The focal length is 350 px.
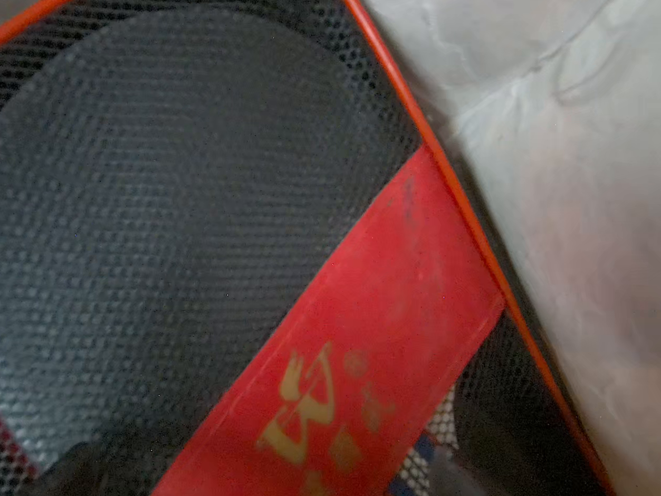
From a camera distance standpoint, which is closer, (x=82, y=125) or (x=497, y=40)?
(x=82, y=125)

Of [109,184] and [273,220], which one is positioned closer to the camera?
[109,184]

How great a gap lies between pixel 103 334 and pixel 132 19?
0.289 feet

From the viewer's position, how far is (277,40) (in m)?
0.116

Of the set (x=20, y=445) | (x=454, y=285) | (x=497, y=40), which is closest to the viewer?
(x=20, y=445)

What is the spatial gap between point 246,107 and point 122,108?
3.7 centimetres

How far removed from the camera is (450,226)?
0.145 m

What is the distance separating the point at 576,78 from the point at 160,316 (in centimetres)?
12.7

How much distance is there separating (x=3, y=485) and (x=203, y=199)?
9.4 centimetres

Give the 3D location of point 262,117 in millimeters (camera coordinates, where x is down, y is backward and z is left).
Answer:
(-39, -113, 23)

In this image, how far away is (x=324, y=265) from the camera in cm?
12.1

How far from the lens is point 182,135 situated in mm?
102

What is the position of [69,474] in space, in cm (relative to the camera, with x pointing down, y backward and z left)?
(4.8, -6.8, 5.8)

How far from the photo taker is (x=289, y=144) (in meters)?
0.117

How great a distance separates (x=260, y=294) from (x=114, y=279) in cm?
4.4

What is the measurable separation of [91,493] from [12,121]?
0.313 ft

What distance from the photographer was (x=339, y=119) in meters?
0.125

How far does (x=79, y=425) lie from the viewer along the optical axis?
8.8cm

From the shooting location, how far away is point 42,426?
8.4 cm

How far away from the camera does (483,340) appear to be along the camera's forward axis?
0.156 metres

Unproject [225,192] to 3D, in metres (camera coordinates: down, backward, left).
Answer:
(-0.016, -0.106, 0.033)

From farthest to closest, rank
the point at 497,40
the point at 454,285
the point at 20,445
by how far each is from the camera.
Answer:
the point at 454,285 → the point at 497,40 → the point at 20,445

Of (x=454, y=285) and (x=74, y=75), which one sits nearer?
(x=74, y=75)
